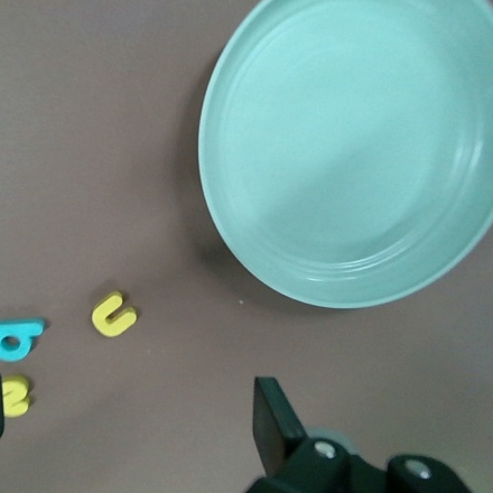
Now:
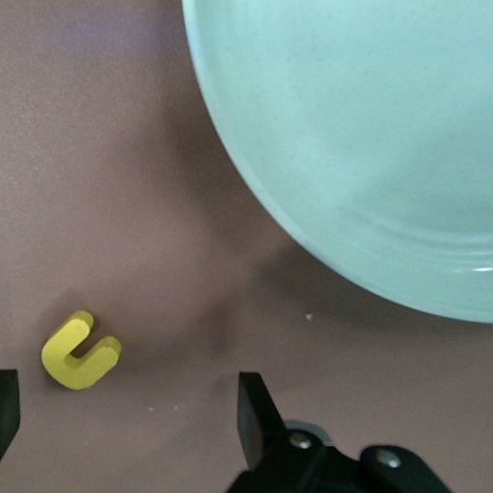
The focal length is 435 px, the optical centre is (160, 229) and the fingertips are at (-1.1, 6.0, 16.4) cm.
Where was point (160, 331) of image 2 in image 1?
[159, 304]
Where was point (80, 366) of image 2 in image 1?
[113, 323]
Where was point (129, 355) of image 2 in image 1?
[140, 317]
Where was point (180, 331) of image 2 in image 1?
[169, 304]
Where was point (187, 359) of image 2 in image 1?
[172, 321]
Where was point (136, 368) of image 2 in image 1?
[144, 325]
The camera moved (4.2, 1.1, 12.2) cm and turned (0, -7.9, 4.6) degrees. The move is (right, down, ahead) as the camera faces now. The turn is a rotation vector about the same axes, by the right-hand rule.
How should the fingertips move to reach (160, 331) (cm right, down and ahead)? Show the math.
Match in image 1: (159, 304)
Lens distortion: small
Without the rotation = (159, 304) rotated by (0, 7.9, -4.6) degrees = (225, 302)
Parallax in x = 225 - 160 = 65 px
Pixels from centre = 225 - 160 = 65 px
Depth = (focal length × move right - pixels from centre × move ahead) / parallax = (435 × 4.2 - 65 × 12.2) / 65 = (1827 - 793) / 65 = 1034 / 65 = 15.9 cm
Right of the camera = (x - centre x) × depth / focal length = (160 - 160) × 15.9 / 435 = 0.0 cm
Down from the camera = (y - centre y) × depth / focal length = (331 - 229) × 15.9 / 435 = 3.7 cm
From the fingertips = (right, down, depth) - fingertips = (0.0, 3.7, 15.9) - (-1.1, 6.0, 16.4) = (1.1, -2.3, -0.5) cm
Between the fingers? no
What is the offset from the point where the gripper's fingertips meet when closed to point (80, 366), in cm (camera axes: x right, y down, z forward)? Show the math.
Match in image 1: (113, 323)
Lens distortion: small
Without the rotation = (113, 323) rotated by (0, 7.9, -4.6) degrees = (181, 324)
Parallax in x = 181 - 80 = 101 px
Pixels from centre = 181 - 160 = 21 px
Depth = (focal length × move right - pixels from centre × move ahead) / parallax = (435 × 4.2 - 21 × 12.2) / 101 = (1827 - 256.2) / 101 = 1570.8 / 101 = 15.6 cm
Right of the camera = (x - centre x) × depth / focal length = (80 - 160) × 15.6 / 435 = -2.9 cm
Down from the camera = (y - centre y) × depth / focal length = (366 - 229) × 15.6 / 435 = 4.9 cm
From the fingertips = (right, down, depth) - fingertips = (-2.9, 4.9, 15.6) - (-1.1, 6.0, 16.4) = (-1.8, -1.1, -0.8) cm
Between the fingers? maybe
